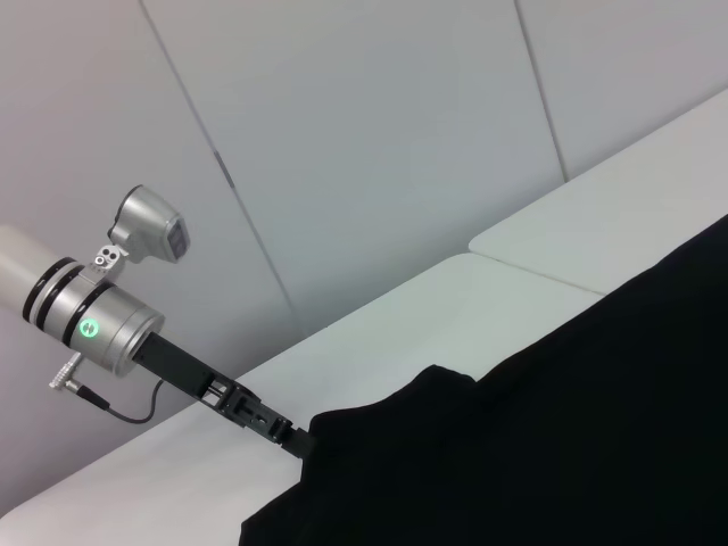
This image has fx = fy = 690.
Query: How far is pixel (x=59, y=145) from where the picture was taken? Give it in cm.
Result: approximately 67.4 centimetres
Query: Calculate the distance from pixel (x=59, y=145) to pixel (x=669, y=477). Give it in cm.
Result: approximately 59.8 centimetres
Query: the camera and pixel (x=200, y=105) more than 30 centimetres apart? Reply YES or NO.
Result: YES
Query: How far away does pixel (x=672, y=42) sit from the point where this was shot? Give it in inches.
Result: approximately 34.4 inches
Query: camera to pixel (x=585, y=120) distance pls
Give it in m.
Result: approximately 0.865 metres
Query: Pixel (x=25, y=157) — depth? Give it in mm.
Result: approximately 667 millimetres
